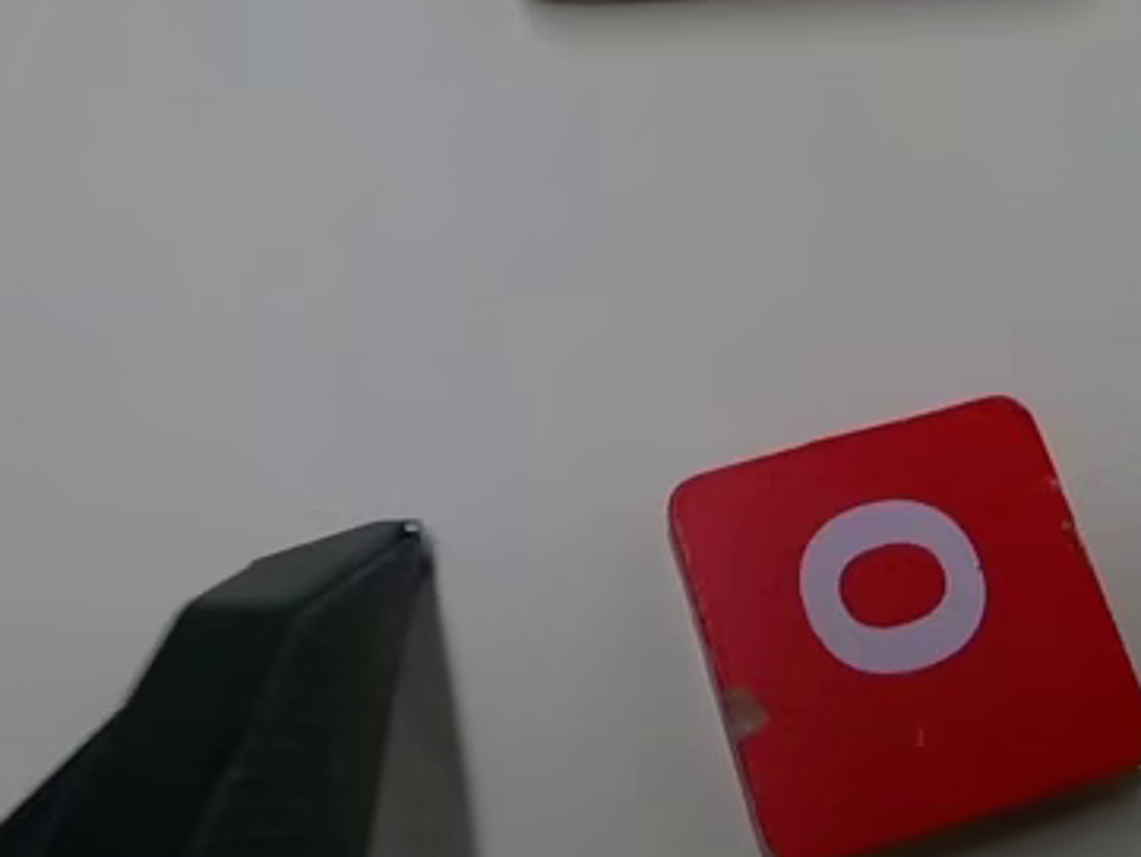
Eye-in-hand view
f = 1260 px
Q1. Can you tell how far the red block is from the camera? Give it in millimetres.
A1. 93

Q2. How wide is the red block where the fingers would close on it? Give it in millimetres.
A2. 30

